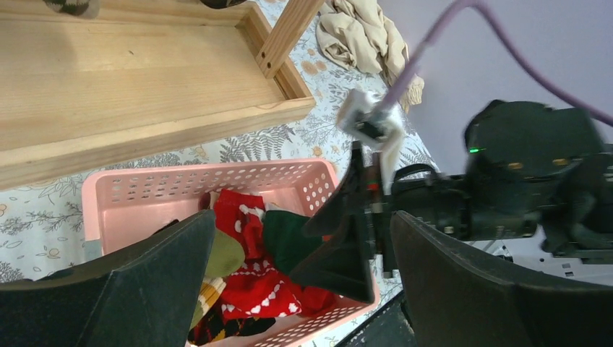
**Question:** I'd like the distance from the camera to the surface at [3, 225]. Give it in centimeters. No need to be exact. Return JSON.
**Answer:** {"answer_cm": 30}

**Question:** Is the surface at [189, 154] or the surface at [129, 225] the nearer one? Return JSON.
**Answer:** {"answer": "surface at [129, 225]"}

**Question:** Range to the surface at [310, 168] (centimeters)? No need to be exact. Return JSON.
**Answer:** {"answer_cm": 45}

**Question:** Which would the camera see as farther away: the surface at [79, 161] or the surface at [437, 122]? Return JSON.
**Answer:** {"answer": "surface at [437, 122]"}

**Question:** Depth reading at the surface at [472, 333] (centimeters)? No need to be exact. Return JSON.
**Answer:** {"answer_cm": 8}

